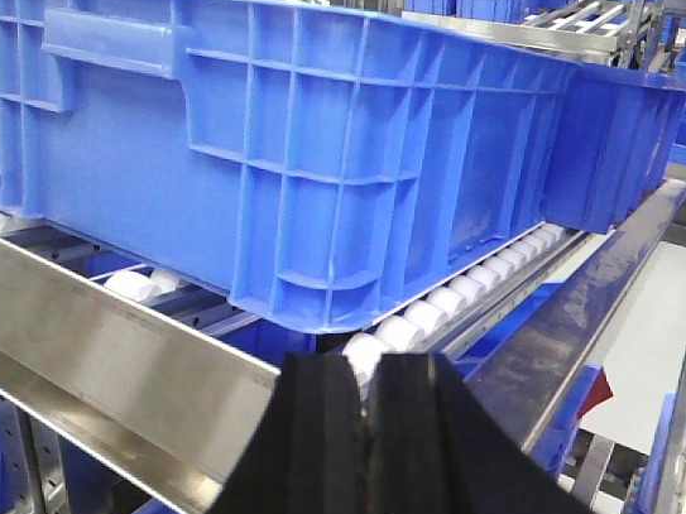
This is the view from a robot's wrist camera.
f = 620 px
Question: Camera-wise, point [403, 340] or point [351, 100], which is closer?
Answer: point [351, 100]

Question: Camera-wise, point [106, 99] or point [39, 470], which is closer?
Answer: point [106, 99]

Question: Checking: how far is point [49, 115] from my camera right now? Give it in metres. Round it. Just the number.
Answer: 0.41

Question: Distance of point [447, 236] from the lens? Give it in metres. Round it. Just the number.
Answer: 0.42

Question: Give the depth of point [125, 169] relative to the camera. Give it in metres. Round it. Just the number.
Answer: 0.39

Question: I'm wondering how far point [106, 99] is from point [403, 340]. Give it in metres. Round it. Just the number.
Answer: 0.23

